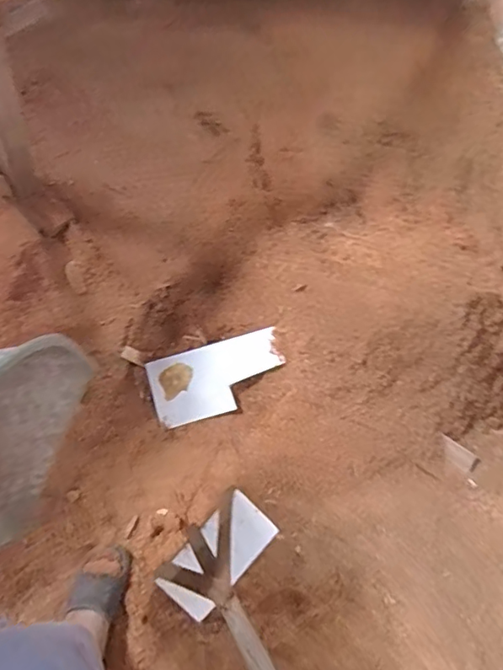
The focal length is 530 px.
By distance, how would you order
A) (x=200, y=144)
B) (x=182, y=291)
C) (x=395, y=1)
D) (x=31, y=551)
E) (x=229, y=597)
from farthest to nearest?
(x=395, y=1), (x=200, y=144), (x=182, y=291), (x=31, y=551), (x=229, y=597)

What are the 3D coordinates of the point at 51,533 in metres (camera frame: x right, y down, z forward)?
(-0.494, 0.484, 1.329)

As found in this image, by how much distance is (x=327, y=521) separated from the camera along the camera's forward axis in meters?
1.419

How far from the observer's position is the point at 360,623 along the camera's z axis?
1354 millimetres

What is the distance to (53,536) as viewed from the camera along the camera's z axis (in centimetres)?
132.9

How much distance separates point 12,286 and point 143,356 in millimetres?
441

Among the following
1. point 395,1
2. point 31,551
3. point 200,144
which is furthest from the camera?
point 395,1

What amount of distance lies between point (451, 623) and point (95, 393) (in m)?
1.039

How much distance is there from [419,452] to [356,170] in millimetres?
920

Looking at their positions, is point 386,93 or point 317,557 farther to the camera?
point 386,93

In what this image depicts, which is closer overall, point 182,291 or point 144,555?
point 144,555

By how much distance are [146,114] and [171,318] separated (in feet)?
2.629

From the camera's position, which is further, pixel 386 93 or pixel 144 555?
pixel 386 93

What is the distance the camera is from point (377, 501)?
4.745 ft

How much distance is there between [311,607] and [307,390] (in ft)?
1.671

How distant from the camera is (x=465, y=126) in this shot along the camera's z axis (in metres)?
1.822

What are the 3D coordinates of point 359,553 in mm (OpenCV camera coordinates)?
(264, 536, 1404)

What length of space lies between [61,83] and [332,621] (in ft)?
6.006

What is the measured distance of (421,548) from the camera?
1425 millimetres

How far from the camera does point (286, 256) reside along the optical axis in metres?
1.471

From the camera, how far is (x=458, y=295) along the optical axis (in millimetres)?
1422

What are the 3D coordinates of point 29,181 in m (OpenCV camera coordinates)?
(-0.681, -0.471, 1.533)

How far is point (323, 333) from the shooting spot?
1410 mm
